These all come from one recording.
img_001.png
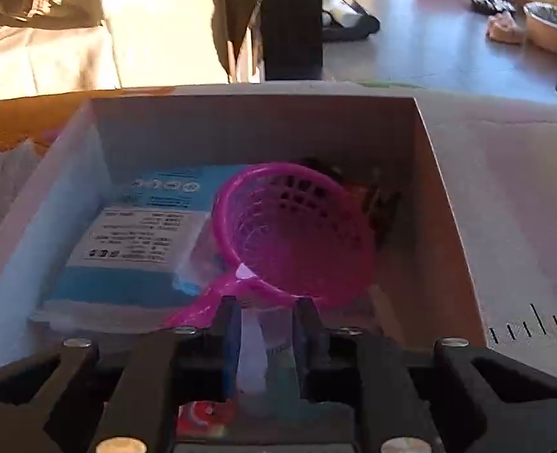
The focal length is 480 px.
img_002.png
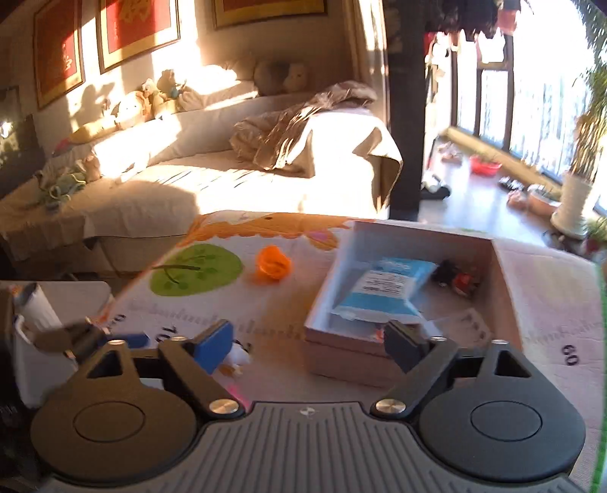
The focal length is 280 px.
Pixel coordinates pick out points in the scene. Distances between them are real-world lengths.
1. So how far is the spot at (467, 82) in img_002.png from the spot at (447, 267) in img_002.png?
around 3.879 m
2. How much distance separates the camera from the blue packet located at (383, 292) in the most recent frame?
around 0.289 m
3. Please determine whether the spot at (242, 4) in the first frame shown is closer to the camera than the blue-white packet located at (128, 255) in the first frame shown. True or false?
false
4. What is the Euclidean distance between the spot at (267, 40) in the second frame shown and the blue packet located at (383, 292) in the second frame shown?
around 1.650 m
